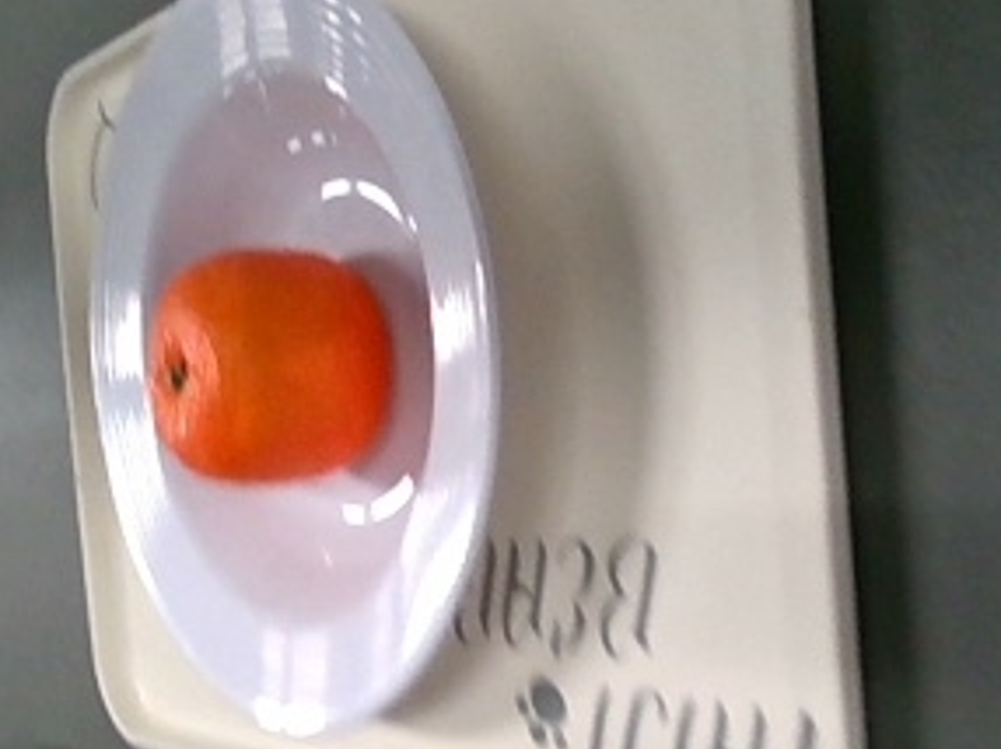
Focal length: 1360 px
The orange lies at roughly 36.6cm from the camera.
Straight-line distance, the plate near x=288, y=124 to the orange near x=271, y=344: 8.5cm.
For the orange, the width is 6.8cm.
